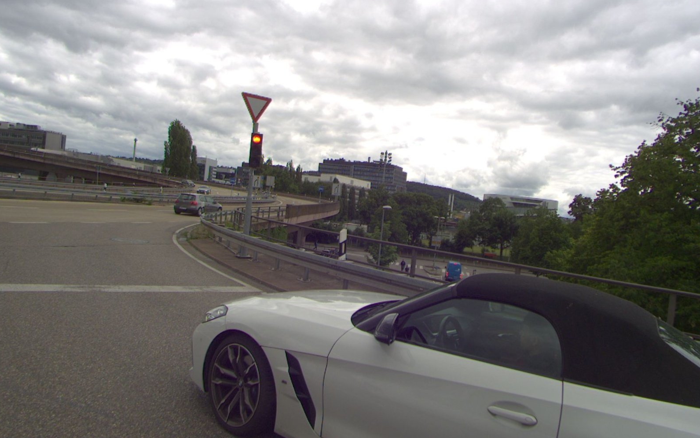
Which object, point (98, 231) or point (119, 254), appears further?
point (98, 231)

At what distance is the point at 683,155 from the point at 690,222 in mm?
2417

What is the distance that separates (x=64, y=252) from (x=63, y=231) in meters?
4.69

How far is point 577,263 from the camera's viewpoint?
22662mm

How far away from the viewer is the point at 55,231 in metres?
13.7

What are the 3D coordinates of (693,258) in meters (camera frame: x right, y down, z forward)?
(11.08, 1.24, 13.45)

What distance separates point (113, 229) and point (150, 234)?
1349 mm

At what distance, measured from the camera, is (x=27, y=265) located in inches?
312

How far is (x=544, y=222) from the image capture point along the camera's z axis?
56.8 meters

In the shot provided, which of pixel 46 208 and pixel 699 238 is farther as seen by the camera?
pixel 46 208

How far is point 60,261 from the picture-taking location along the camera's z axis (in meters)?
8.57

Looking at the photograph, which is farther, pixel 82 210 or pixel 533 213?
pixel 533 213

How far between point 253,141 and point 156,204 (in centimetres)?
2844

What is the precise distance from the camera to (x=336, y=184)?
199 feet

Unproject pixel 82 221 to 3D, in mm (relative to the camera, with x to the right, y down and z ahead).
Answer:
(-10530, 115, 17663)

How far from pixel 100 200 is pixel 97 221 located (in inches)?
602

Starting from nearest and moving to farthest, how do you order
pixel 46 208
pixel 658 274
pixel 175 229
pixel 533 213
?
pixel 658 274 < pixel 175 229 < pixel 46 208 < pixel 533 213

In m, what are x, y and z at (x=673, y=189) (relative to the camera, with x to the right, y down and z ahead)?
(10.17, -0.88, 13.19)

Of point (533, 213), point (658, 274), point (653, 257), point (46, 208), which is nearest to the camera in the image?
point (658, 274)

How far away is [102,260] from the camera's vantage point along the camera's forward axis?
9340mm

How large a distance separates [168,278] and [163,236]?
860cm

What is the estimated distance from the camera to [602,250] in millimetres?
23903

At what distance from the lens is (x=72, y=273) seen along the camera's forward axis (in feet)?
25.1
